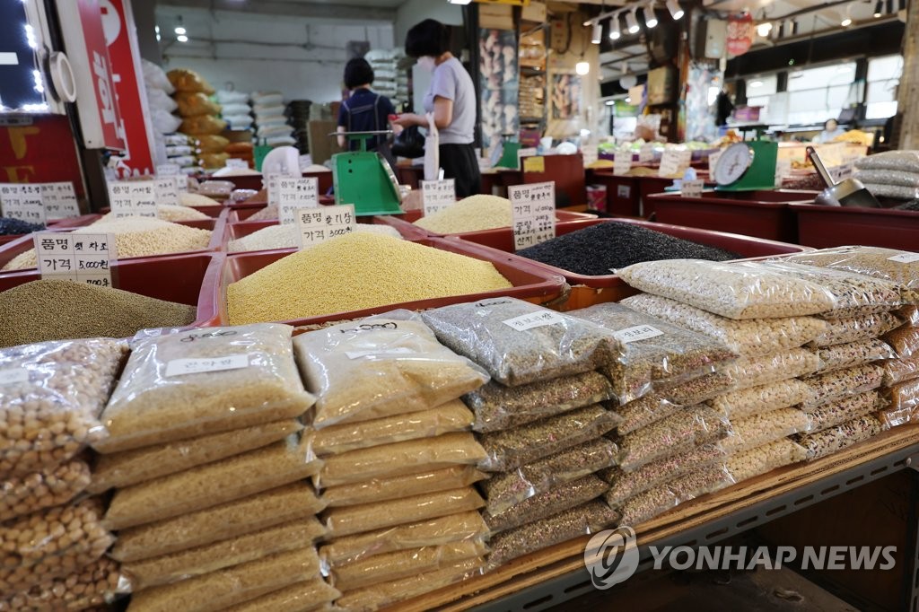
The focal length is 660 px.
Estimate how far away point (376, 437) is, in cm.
66.7
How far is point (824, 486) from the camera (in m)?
0.896
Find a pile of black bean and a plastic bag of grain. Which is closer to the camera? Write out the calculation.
Pile of black bean: pixel (617, 248), depth ≈ 123.1 cm
Plastic bag of grain: pixel (729, 289), depth ≈ 85.2 cm
Comparison: 85.2 < 123.1
Closer to the camera: plastic bag of grain
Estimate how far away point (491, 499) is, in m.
0.713
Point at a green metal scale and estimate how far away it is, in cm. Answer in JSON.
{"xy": [365, 179], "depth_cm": 195.0}
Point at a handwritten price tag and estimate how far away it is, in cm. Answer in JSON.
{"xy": [76, 257], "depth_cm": 107.6}
